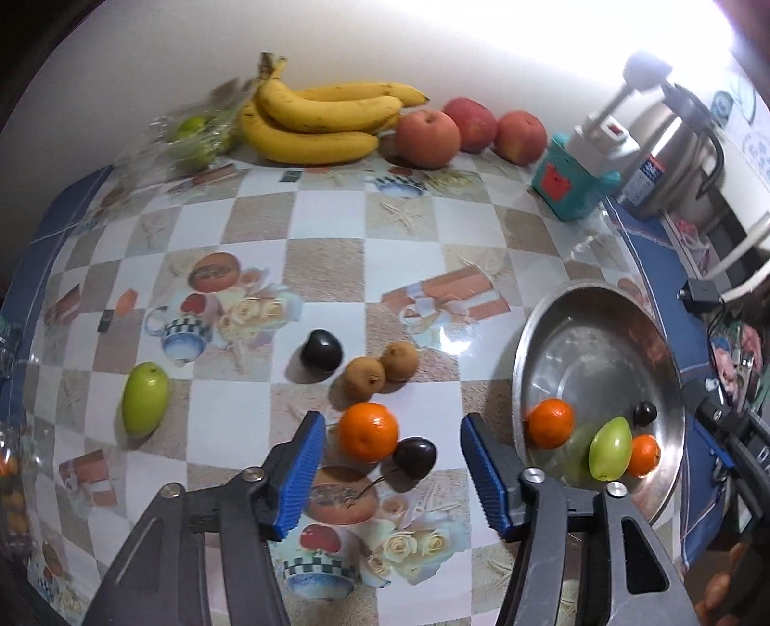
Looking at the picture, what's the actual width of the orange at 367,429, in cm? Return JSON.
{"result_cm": 3.4}

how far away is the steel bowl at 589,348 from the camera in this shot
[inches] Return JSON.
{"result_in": 9.1}

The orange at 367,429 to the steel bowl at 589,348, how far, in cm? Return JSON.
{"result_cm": 21.5}

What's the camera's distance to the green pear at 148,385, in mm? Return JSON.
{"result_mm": 150}

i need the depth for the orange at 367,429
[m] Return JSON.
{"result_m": 0.158}

